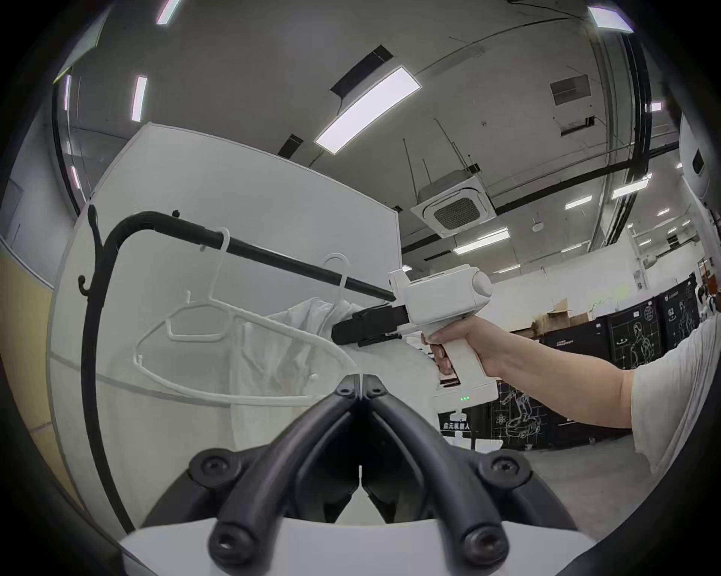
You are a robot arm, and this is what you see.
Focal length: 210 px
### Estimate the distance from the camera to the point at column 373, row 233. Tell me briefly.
Somewhere near 0.846 m.

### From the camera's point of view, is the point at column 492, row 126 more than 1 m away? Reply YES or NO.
YES.

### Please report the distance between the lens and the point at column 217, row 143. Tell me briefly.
Its depth is about 0.526 m.

